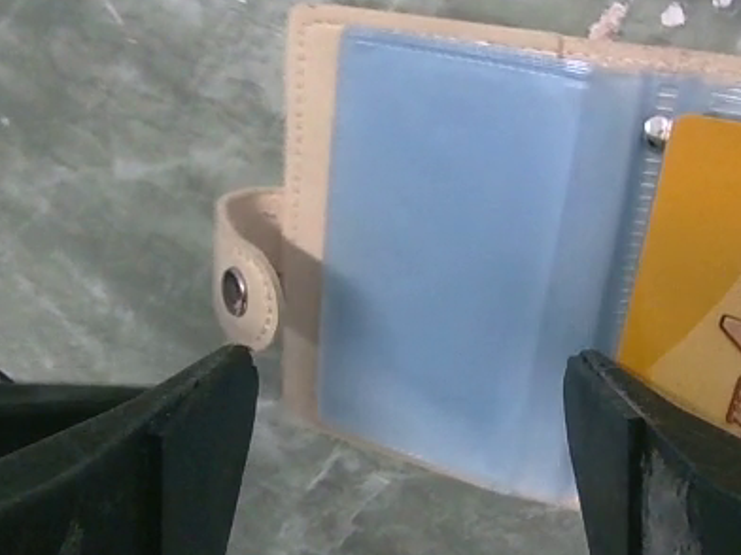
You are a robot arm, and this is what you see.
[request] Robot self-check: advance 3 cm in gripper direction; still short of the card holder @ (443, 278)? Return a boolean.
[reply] False
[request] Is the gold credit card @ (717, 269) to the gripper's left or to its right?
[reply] Right
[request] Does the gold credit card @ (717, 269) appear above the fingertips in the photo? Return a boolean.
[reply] True
